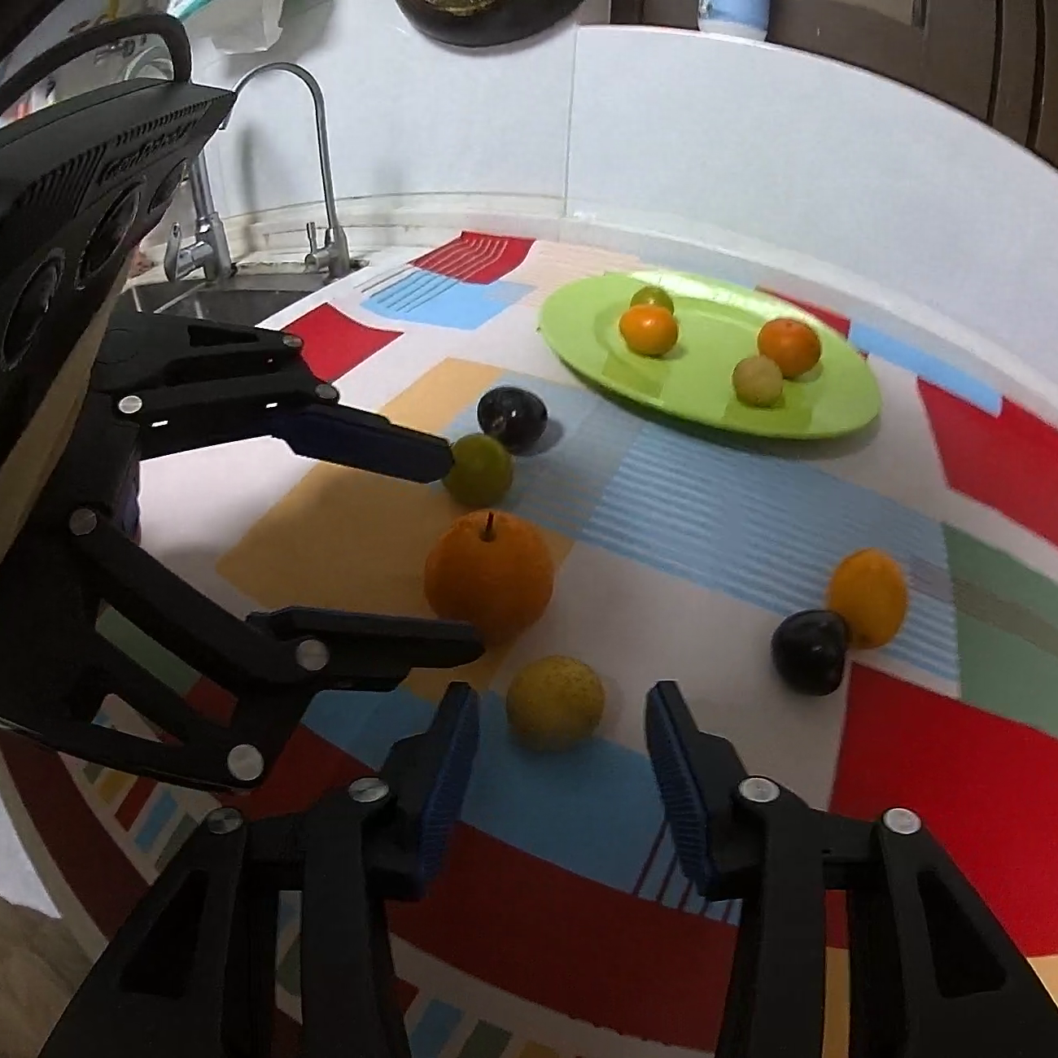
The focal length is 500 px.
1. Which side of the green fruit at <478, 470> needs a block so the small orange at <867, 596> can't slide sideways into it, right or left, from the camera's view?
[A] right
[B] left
A
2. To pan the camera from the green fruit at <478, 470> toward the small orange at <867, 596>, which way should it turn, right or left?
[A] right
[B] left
A
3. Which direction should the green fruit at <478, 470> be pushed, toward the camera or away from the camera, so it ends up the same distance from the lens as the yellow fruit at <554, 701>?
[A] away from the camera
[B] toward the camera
B
